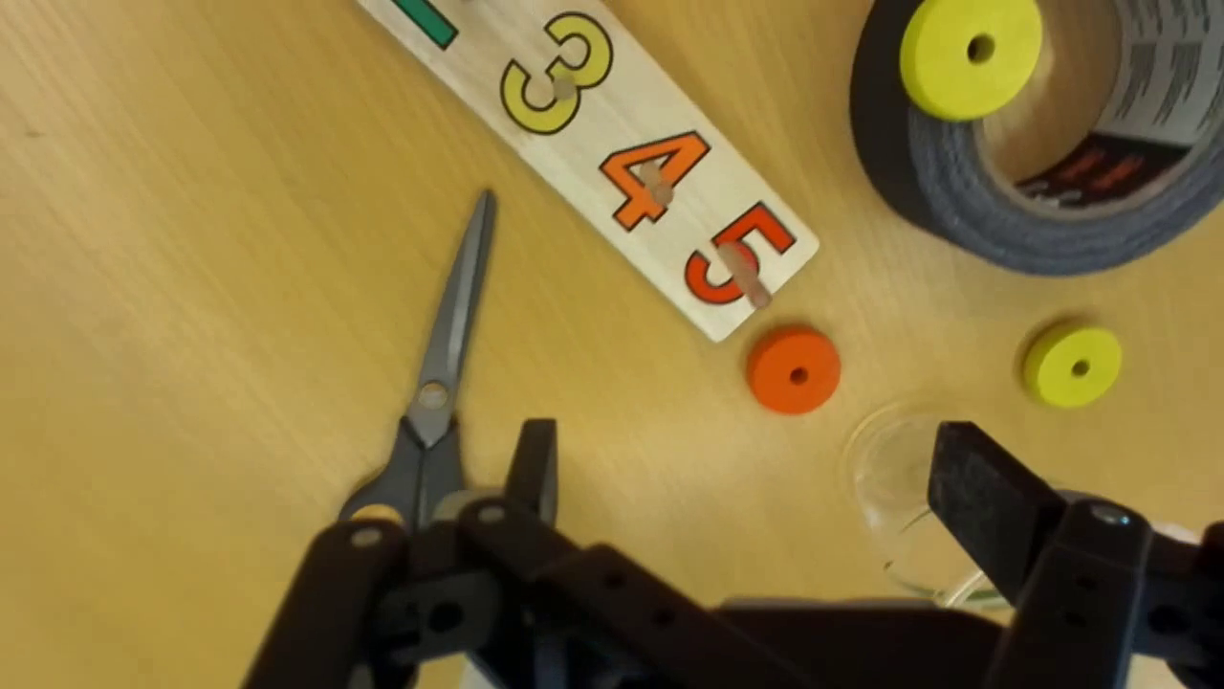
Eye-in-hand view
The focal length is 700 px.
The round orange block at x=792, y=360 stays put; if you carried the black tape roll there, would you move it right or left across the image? left
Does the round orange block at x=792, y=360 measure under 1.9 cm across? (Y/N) N
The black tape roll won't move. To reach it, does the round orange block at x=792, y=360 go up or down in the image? up
